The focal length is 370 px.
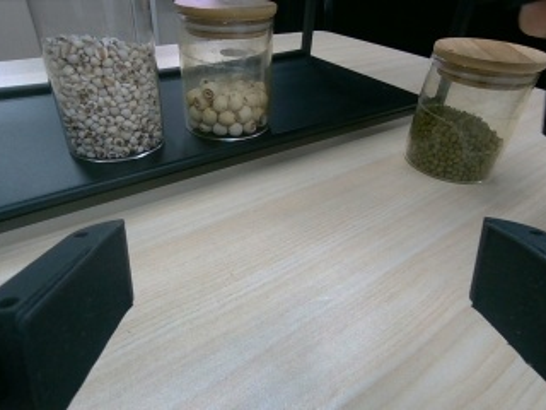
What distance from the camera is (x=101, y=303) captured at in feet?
0.26

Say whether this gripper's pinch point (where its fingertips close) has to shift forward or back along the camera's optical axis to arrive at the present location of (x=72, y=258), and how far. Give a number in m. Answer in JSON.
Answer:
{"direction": "back", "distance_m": 0.042}

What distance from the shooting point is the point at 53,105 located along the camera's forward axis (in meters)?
0.31

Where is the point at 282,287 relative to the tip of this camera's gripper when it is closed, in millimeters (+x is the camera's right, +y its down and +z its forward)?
(-5, 31, 58)

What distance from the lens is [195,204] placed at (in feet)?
0.73

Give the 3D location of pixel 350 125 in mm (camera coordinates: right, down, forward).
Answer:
(66, -67, 314)

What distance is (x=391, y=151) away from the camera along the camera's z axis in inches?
11.65

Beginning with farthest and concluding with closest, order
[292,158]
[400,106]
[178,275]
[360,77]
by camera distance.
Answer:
[360,77], [400,106], [292,158], [178,275]

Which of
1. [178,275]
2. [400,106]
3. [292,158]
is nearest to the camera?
[178,275]

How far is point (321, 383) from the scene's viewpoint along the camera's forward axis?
0.14m

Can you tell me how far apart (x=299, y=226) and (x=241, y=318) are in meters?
0.07

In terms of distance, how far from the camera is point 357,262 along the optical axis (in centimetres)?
18.9

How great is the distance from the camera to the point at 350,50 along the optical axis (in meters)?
0.59

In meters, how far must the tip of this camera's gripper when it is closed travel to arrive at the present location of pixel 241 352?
0.06

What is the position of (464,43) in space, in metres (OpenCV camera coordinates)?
(0.128, -0.107, 0.245)

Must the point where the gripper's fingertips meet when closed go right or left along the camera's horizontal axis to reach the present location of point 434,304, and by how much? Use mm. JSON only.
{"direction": "right", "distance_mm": 64}

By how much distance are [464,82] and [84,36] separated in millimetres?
221

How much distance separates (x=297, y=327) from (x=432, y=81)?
0.19 meters

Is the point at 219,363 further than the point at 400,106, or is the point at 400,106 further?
the point at 400,106

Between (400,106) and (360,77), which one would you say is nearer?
(400,106)

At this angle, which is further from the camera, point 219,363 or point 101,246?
point 219,363

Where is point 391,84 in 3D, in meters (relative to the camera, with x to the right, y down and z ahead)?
(0.143, -0.145, 0.446)

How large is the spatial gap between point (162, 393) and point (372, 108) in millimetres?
283

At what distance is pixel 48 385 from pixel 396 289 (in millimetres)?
148

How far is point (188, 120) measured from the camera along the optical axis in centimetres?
28.2

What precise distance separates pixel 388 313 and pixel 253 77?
181 millimetres

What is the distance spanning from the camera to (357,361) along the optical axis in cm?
14.3
